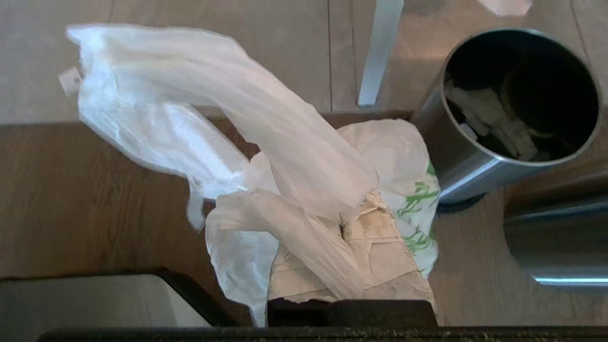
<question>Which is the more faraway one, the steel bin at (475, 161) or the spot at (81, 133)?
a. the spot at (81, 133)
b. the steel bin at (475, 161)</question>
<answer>a.</answer>
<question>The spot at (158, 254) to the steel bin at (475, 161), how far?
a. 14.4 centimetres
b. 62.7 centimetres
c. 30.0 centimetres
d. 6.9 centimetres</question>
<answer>b.</answer>
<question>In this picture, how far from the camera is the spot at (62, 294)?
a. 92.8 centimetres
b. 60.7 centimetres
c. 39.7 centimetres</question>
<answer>c.</answer>
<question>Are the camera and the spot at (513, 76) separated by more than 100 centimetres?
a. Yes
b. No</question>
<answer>b.</answer>
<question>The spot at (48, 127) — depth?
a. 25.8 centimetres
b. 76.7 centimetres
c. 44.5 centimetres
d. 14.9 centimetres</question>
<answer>b.</answer>
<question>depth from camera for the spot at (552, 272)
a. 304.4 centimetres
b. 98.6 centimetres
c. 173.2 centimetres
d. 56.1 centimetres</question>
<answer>d.</answer>
